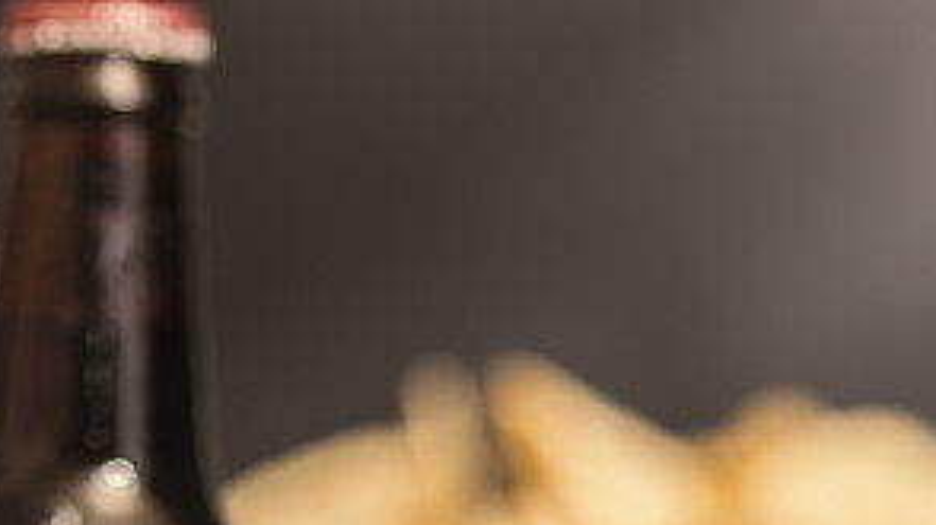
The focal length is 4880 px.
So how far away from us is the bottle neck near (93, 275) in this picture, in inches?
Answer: 27.8 in
